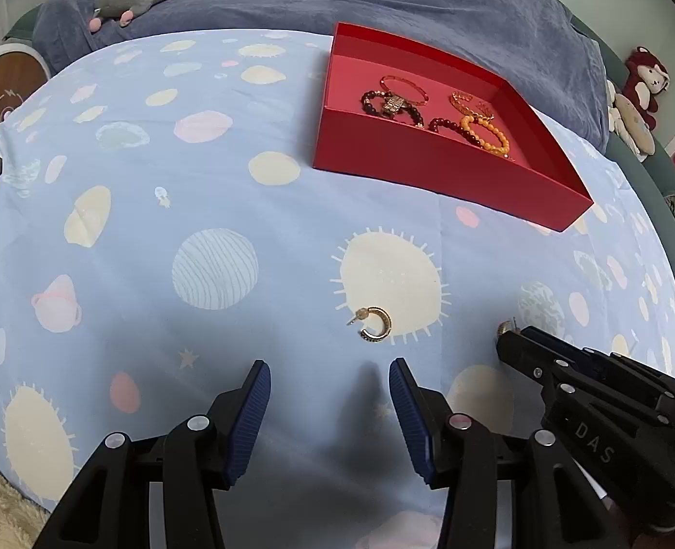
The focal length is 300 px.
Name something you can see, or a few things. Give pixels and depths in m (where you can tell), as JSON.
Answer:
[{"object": "gold hoop earring", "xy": [376, 324]}, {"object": "light blue sheet", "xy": [182, 190], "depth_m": 0.161}, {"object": "red tray", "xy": [449, 176], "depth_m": 0.187}]

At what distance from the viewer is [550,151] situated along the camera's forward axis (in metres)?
0.235

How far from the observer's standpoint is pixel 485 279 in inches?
6.88

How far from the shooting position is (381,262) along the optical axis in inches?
6.45

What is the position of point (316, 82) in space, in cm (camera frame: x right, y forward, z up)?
(-2.0, 25.4, 19.3)

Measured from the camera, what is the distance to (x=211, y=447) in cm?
6.6

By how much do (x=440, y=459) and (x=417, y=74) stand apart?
1.329 ft

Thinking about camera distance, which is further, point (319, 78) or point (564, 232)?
point (319, 78)

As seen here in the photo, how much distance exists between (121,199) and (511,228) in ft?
0.918

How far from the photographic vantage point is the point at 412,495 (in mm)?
107

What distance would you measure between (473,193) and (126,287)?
230mm

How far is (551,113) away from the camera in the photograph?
747mm

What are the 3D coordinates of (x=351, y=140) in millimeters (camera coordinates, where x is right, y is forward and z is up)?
(9, 167, 81)

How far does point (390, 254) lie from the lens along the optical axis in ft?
0.551

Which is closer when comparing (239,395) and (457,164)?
(239,395)

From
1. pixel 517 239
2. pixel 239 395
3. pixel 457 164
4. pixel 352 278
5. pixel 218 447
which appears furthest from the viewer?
pixel 517 239

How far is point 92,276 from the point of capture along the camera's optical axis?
0.403 feet

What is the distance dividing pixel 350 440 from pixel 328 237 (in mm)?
106
